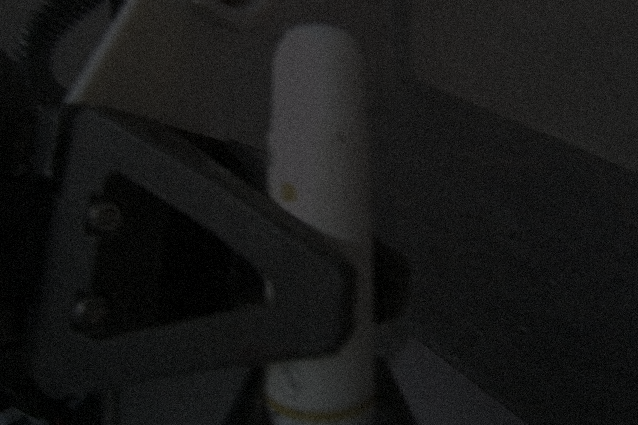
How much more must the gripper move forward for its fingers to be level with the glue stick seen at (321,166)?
0.6 centimetres
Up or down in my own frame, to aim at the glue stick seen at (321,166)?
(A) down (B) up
B
